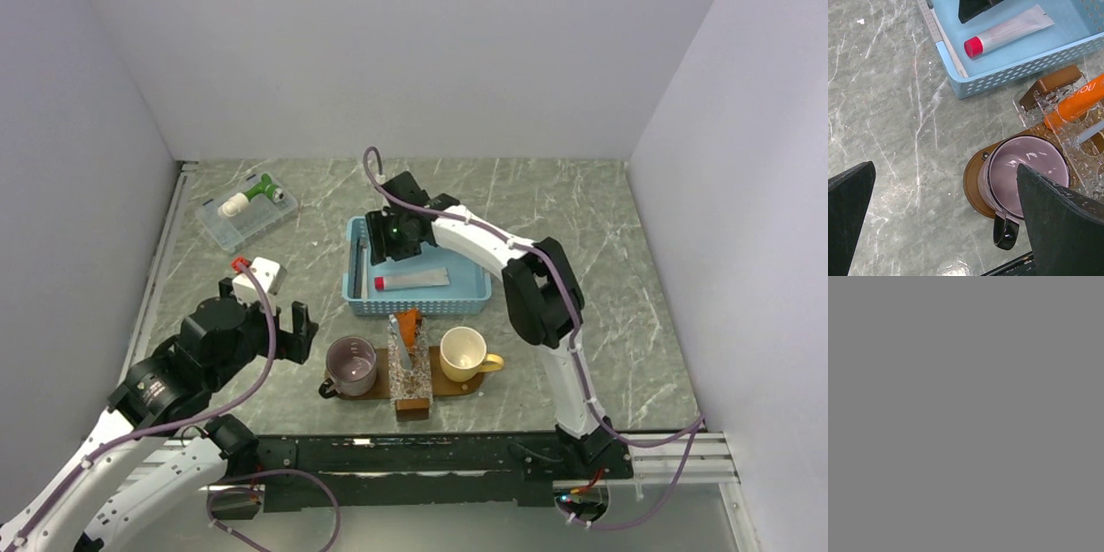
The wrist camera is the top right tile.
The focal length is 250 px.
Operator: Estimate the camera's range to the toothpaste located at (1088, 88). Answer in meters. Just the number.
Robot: 0.267
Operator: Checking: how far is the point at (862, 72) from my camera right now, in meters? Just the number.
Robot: 0.384
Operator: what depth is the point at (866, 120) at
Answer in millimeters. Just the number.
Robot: 367
